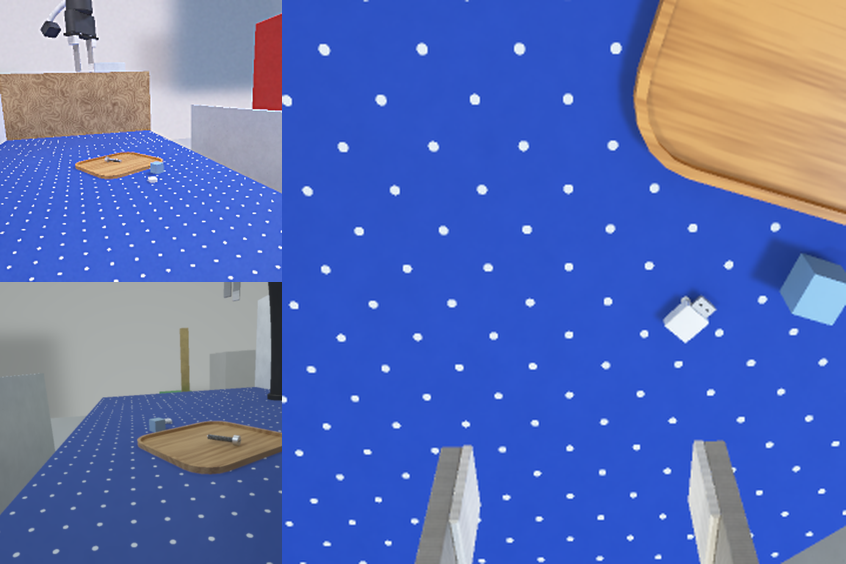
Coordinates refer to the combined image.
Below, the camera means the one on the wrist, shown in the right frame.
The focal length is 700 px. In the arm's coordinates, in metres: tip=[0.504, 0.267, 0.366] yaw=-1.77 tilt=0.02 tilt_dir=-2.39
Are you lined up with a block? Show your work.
Block: at (817, 290)
Spot straight below the gripper: (564, 95)
Gap right in the picture ≈ 0.147 m
Gap up in the picture ≈ -0.108 m
Picture right, in the arm's axes = (cos(yaw), sin(yaw)) = (cos(-1.77), sin(-1.77)) = (-0.198, -0.980)
Picture up, in the arm's axes = (-sin(yaw), cos(yaw)) = (0.980, -0.198)
Move = gap right × picture right + gap up × picture up = 0.147 × (-0.198, -0.980) + (-0.108) × (0.980, -0.198) = (-0.135, -0.123) m
Goal = tip + move = (0.504, 0.267) + (-0.135, -0.123) = (0.369, 0.144) m
Distance to move = √((-0.135)² + (-0.123)²) = 0.183 m
Lined up (within 0.02 m)? 0.183 ≥ 0.02, so no
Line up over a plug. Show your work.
Plug: at (689, 318)
Spot straight below the gripper: (564, 95)
Gap right in the picture ≈ 0.077 m
Gap up in the picture ≈ -0.137 m
Picture right, in the arm's axes = (cos(yaw), sin(yaw)) = (cos(-1.77), sin(-1.77)) = (-0.198, -0.980)
Picture up, in the arm's axes = (-sin(yaw), cos(yaw)) = (0.980, -0.198)
Move = gap right × picture right + gap up × picture up = 0.077 × (-0.198, -0.980) + (-0.137) × (0.980, -0.198) = (-0.150, -0.048) m
Goal = tip + move = (0.504, 0.267) + (-0.150, -0.048) = (0.354, 0.219) m
Distance to move = √((-0.150)² + (-0.048)²) = 0.157 m
Lined up already (within 0.02 m)? 0.157 ≥ 0.02, so no
